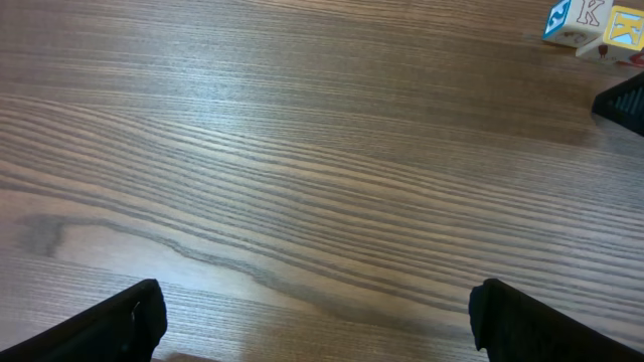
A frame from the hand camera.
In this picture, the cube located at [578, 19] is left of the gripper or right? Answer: right
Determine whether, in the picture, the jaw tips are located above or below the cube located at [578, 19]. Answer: below
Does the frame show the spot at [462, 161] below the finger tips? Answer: no
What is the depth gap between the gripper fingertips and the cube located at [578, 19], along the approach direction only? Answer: 8.2 inches
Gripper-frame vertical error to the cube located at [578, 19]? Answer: up: 2.9 inches
